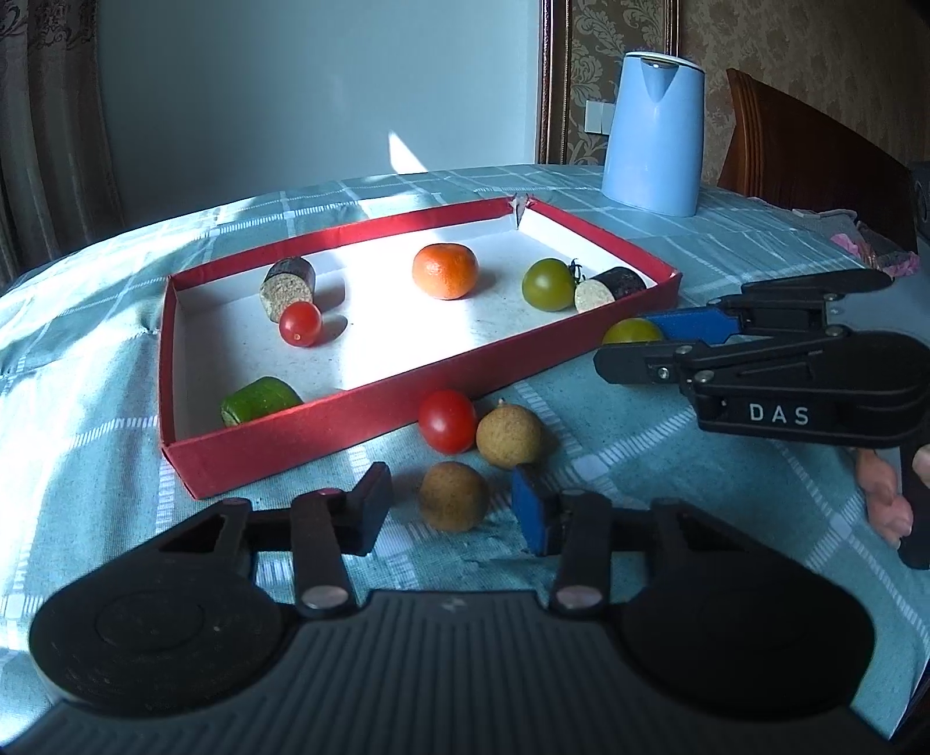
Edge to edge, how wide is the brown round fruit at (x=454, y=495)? Roughly 2.5 cm.
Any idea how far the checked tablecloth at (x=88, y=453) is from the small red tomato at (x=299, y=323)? I get 14.3 cm.
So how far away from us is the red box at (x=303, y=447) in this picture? Somewhere near 16.6 cm.
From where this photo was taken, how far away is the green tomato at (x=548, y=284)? The green tomato at (x=548, y=284) sits about 26.3 cm away.
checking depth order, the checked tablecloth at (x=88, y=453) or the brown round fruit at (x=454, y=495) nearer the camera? The brown round fruit is closer to the camera.
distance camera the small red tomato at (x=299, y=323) Estimated at 22.6 cm.
